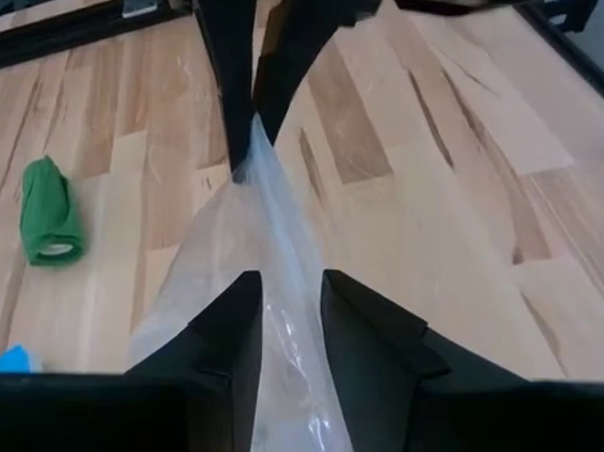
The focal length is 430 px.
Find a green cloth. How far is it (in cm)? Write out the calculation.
Location: (51, 225)
Opposite edges: (20, 219), (75, 206)
Size in pixels = sqrt((75 - 20)^2 + (219 - 206)^2) = 57 px
True size ≈ 4.8 cm
Depth = focal length * true size / size in pixels = 430 * 4.8 / 57 = 36.2 cm
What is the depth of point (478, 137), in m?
0.369
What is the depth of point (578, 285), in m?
0.279
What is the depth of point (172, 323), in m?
0.329
